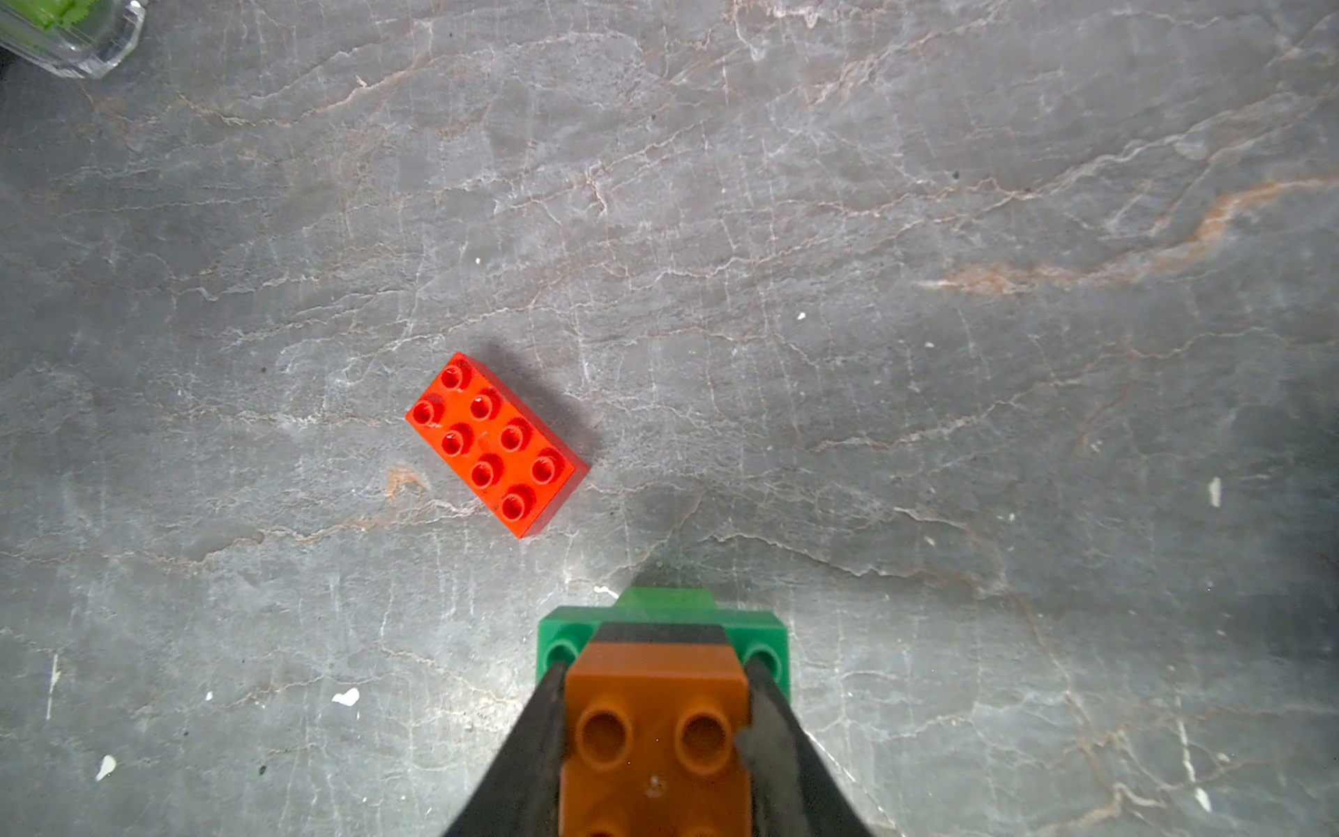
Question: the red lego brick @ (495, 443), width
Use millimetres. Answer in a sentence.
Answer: My estimate is 34mm.

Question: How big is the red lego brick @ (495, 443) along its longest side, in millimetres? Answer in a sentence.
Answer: That's around 66mm.

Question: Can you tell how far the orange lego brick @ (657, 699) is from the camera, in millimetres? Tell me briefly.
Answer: Maybe 81mm.

